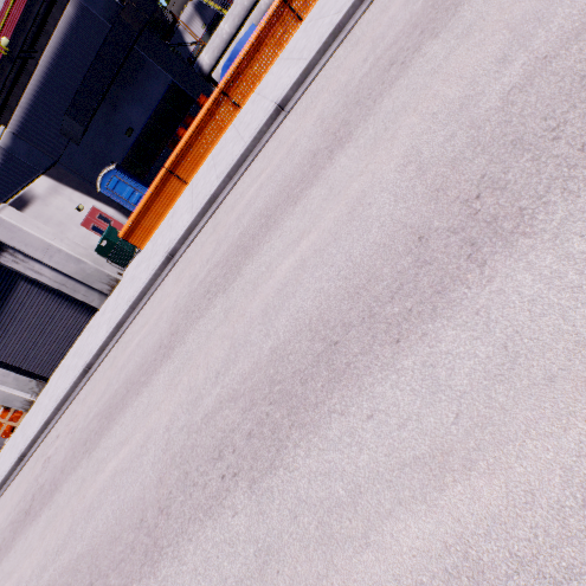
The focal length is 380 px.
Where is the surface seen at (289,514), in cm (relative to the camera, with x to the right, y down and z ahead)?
(-3, 186, 312)

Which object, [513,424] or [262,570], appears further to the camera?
[262,570]

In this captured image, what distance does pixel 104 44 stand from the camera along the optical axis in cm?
1701

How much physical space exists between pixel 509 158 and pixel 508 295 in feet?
4.48

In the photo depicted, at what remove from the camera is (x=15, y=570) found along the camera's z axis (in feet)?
26.2

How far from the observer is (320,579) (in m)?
2.63

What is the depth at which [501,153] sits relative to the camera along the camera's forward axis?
3415mm

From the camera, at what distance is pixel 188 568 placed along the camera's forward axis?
3725 mm

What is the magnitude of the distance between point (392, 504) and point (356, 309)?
179 centimetres

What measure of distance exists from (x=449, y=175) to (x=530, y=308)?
177cm

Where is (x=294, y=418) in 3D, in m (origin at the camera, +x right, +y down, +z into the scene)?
(0.01, 1.24, 3.68)

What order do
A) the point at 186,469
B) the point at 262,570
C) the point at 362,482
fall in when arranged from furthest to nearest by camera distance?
1. the point at 186,469
2. the point at 262,570
3. the point at 362,482

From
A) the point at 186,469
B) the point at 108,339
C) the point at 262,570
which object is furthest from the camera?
the point at 108,339

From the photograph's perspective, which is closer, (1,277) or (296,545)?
(296,545)

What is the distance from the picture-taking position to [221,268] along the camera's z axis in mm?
7525

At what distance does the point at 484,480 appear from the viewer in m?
2.20

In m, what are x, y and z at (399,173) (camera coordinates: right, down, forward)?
(1.22, -1.37, 4.45)

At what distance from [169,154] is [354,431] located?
2144cm

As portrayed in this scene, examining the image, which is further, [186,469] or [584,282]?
[186,469]

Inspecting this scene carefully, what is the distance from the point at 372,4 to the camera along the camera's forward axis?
340 inches

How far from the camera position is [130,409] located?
7496mm

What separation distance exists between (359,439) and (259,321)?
2557 millimetres

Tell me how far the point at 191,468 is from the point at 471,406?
358cm
